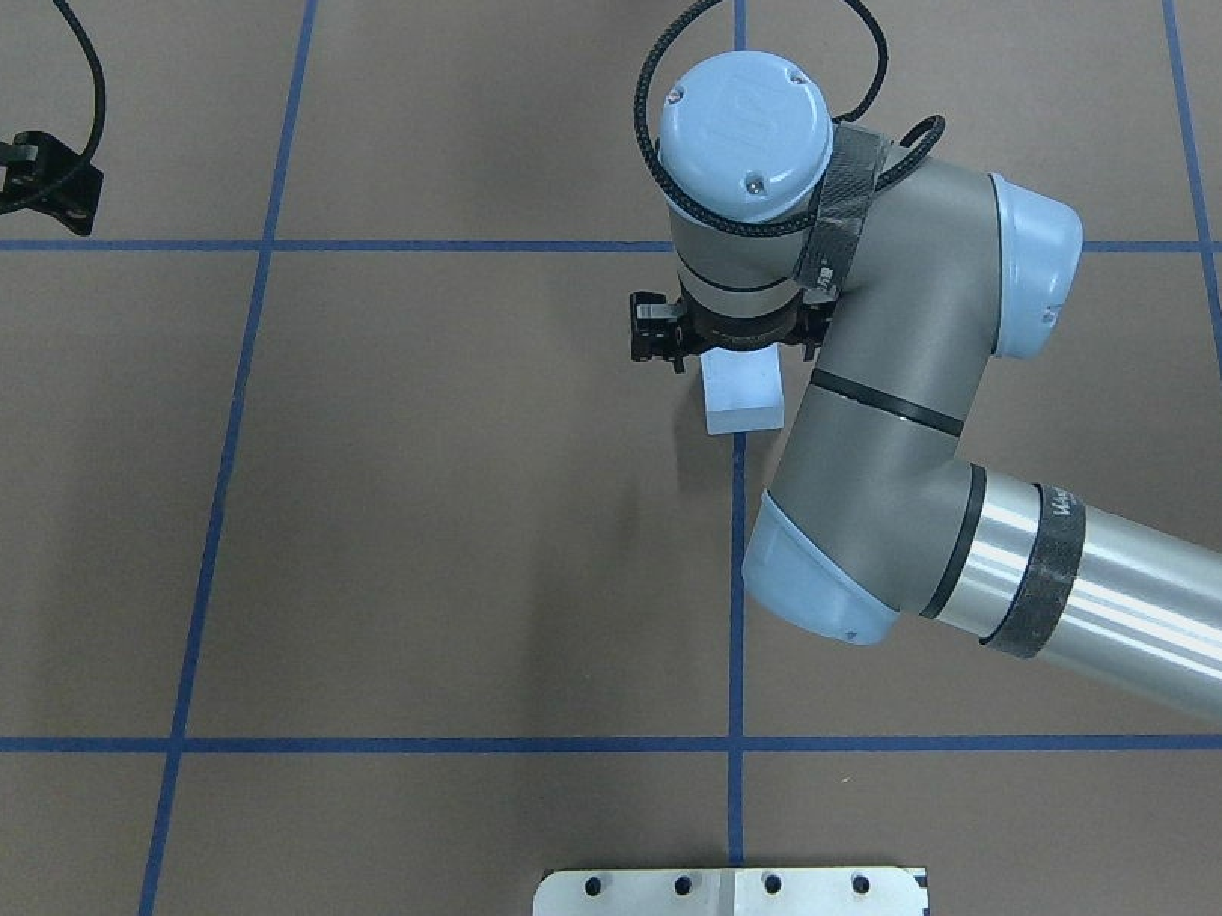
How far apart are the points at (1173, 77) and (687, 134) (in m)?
0.687
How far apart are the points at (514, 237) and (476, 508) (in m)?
0.236
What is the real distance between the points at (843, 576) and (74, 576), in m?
0.648
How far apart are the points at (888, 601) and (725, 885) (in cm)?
33.9
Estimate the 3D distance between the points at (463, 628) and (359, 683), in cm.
8.1
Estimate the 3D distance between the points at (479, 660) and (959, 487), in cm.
45.8
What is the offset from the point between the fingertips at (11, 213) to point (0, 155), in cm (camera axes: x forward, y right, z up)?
-9.2, 6.0, 1.7
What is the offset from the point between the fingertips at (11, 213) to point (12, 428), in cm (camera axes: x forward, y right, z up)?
16.4, -11.6, -14.5
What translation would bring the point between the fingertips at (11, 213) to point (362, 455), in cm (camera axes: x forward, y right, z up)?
16.3, 15.9, -16.6
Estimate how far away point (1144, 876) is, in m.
0.732
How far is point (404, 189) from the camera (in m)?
0.920
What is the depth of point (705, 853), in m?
0.732
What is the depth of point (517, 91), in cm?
94.9
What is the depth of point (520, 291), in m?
0.885
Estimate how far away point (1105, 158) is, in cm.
93.6
